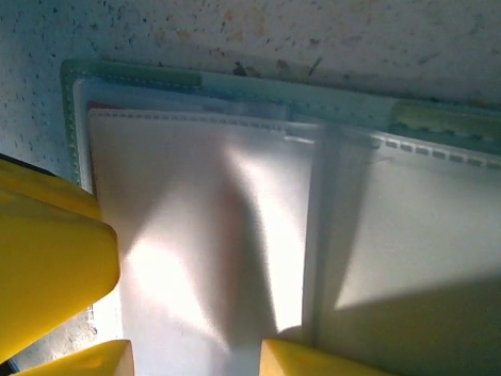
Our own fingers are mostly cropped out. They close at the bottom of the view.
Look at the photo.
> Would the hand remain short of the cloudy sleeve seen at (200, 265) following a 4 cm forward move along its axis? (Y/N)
N.
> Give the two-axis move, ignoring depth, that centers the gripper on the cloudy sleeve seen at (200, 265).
Right: 0.1 cm; up: 1.5 cm.
